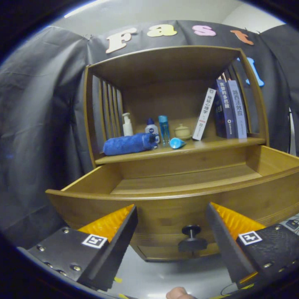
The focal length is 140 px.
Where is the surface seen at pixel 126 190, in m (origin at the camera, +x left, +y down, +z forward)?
(0.075, 0.147, 0.407)

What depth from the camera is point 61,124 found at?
2.205 ft

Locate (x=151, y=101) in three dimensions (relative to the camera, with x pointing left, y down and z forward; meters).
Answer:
(-0.005, -0.299, 0.701)

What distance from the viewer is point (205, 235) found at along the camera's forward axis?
141 millimetres

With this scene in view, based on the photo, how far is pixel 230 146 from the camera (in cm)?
32.9

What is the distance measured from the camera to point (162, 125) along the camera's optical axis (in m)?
0.64

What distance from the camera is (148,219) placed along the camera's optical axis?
151 mm

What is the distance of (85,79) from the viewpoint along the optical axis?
0.38m

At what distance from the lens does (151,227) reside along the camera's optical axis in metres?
0.15

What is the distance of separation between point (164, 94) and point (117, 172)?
51.6 centimetres

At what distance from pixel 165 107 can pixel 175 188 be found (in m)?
0.50

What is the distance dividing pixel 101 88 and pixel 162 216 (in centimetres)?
55.8

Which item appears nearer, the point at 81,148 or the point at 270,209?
the point at 270,209

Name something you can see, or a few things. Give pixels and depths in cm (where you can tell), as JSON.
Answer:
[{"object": "tall clear blue bottle", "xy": [164, 128]}, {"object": "countertop", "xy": [218, 145], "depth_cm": 34.4}, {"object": "dark round knob", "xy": [192, 239]}, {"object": "blue fuzzy roll", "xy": [129, 144], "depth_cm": 44.7}, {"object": "white pump bottle", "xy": [127, 124], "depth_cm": 64.9}, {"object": "small cream lidded jar", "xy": [183, 131], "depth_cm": 60.7}]

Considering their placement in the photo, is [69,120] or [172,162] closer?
[172,162]

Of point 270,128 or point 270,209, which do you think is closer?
point 270,209

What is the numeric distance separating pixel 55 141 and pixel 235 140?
84.1 cm

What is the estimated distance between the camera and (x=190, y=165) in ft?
1.51
